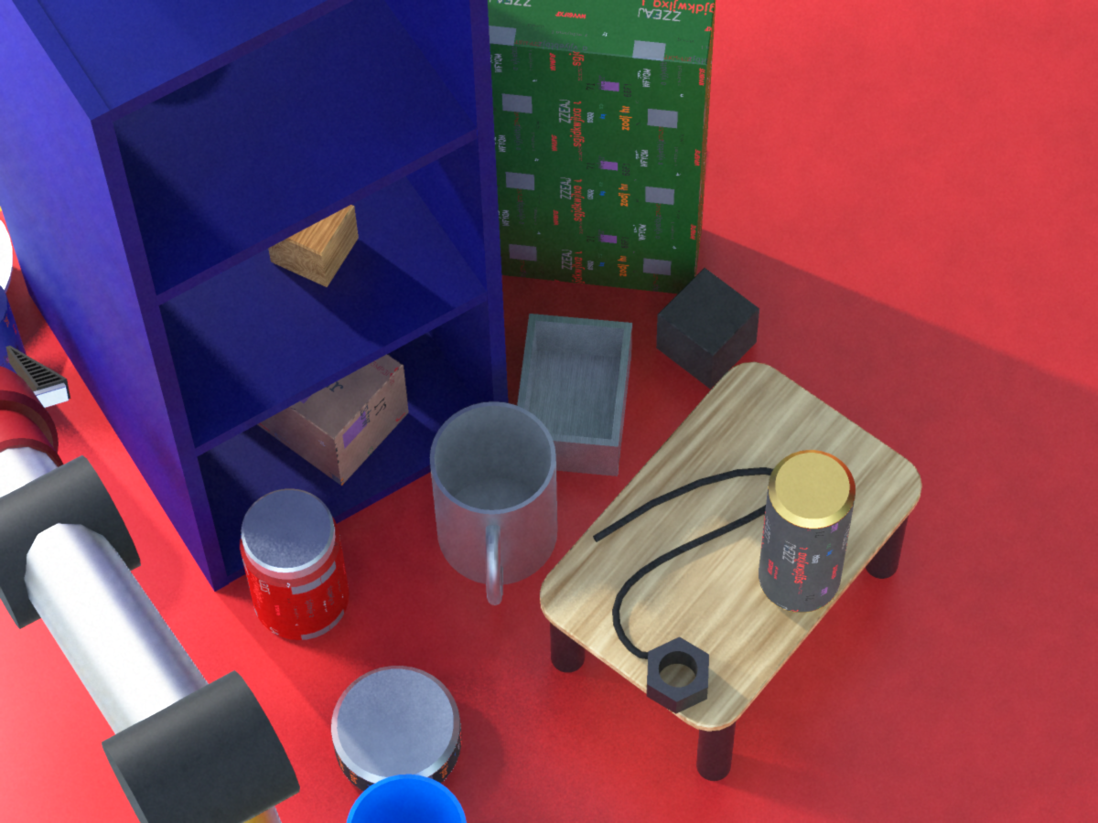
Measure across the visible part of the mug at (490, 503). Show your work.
Actual span ≈ 8.2 cm
Opposite edges: (434, 509), (556, 497)
Span in pixels = √((556 − 434)² + (509 − 497)²) = 123 px
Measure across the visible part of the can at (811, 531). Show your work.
Actual span ≈ 5.1 cm
Opposite edges: (764, 524), (847, 538)
Span in pixels = √((847 − 764)² + (538 − 524)²) = 84 px
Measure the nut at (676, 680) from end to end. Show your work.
Actual span ≈ 4.9 cm
Opposite edges: (675, 713), (679, 637)
Span in pixels = √((679 − 675)² + (713 − 637)²) = 76 px
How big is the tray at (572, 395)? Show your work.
Actual span ≈ 10.7 cm
Opposite edges: (564, 470), (581, 318)
Span in pixels = √((581 − 564)² + (470 − 318)²) = 153 px
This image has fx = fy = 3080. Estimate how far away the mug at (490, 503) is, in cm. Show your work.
Depth = focal length × actual span ÷ span in pixels = 3080 × 8.2 ÷ 123 = 205.3 cm
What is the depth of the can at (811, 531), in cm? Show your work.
Depth = focal length × actual span ÷ span in pixels = 3080 × 5.1 ÷ 84 = 187.0 cm
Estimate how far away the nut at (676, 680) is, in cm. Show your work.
Depth = focal length × actual span ÷ span in pixels = 3080 × 4.9 ÷ 76 = 198.6 cm
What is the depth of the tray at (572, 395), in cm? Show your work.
Depth = focal length × actual span ÷ span in pixels = 3080 × 10.7 ÷ 153 = 215.4 cm
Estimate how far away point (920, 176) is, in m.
2.259
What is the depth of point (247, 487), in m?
2.135
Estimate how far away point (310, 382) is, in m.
1.954
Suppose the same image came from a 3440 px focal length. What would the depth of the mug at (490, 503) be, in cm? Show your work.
Depth = focal length × actual span ÷ span in pixels = 3440 × 8.2 ÷ 123 = 229.3 cm
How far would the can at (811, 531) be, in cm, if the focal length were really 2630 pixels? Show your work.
Depth = focal length × actual span ÷ span in pixels = 2630 × 5.1 ÷ 84 = 159.7 cm
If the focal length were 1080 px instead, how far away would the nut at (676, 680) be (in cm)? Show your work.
Depth = focal length × actual span ÷ span in pixels = 1080 × 4.9 ÷ 76 = 69.6 cm
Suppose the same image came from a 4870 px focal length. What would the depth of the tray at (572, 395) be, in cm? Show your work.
Depth = focal length × actual span ÷ span in pixels = 4870 × 10.7 ÷ 153 = 340.6 cm
